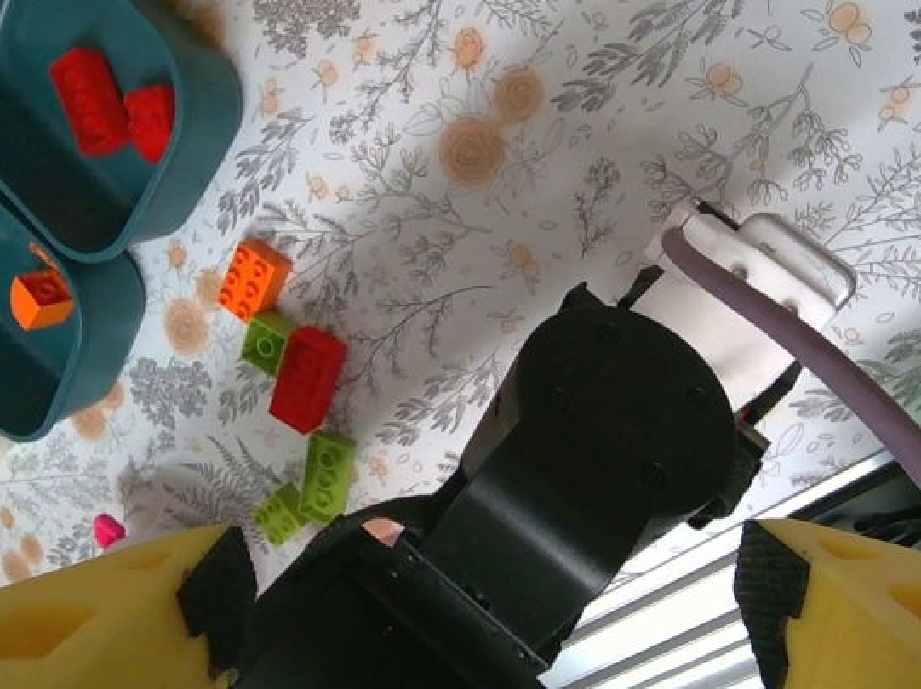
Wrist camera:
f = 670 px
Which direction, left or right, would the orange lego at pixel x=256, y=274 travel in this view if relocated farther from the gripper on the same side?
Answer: left
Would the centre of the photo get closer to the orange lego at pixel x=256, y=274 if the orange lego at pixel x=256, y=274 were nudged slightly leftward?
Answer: no
